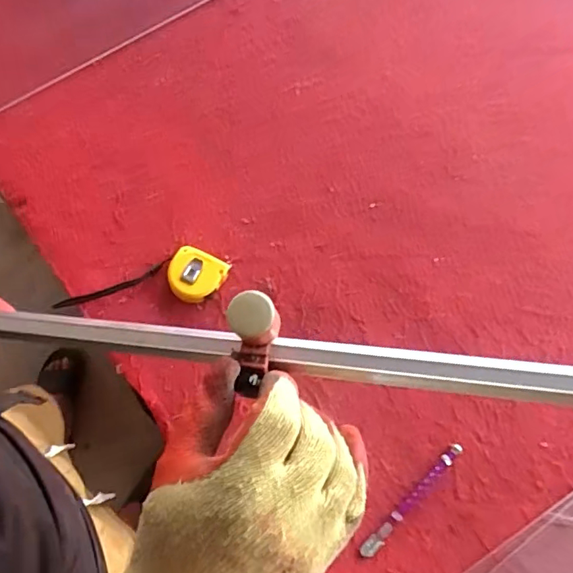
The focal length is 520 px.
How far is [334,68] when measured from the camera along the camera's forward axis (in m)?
0.799

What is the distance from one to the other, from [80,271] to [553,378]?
55.0 cm

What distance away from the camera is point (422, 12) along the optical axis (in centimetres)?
87.2

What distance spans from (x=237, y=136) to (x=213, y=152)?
0.048 meters

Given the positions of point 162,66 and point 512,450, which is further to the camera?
point 162,66

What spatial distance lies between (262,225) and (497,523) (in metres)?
0.460

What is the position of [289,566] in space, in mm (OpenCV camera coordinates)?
(1, 149, 276)

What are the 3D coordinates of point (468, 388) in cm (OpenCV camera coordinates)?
(10.5, 6.0, 31.8)

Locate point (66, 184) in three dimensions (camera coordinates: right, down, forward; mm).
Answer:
(-308, -142, 695)

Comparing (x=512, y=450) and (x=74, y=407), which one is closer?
(x=512, y=450)

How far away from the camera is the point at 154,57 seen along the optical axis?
30.70 inches

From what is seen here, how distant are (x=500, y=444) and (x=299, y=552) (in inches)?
17.95

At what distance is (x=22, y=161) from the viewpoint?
0.707 meters

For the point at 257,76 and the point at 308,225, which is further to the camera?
the point at 257,76

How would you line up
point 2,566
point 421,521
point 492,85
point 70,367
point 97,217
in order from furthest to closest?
point 70,367 → point 492,85 → point 97,217 → point 421,521 → point 2,566

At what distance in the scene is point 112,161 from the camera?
0.712 metres

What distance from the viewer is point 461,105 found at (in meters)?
0.821

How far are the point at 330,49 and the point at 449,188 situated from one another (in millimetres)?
276

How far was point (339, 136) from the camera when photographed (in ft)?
2.534

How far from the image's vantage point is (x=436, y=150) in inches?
30.90

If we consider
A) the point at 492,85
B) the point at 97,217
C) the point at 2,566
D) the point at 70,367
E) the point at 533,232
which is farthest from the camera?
the point at 70,367

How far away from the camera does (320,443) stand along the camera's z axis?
0.949 feet

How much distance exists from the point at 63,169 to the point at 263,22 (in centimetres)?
38.3
